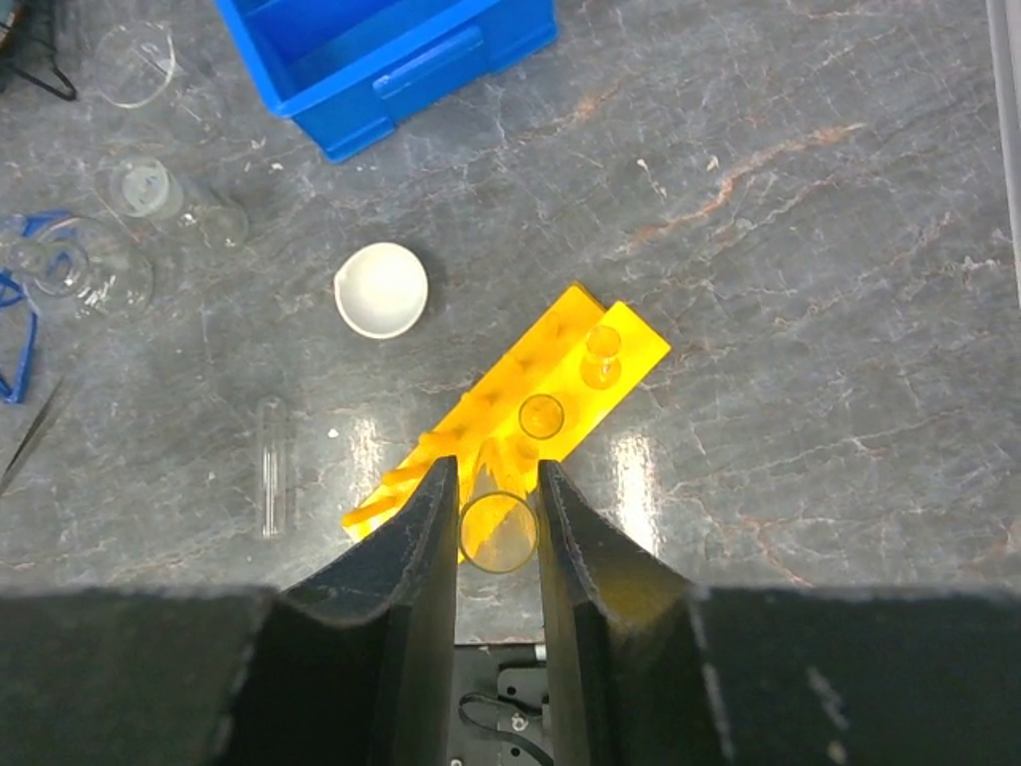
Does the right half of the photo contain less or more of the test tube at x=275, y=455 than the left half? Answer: less
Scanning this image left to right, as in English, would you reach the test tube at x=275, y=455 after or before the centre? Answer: before
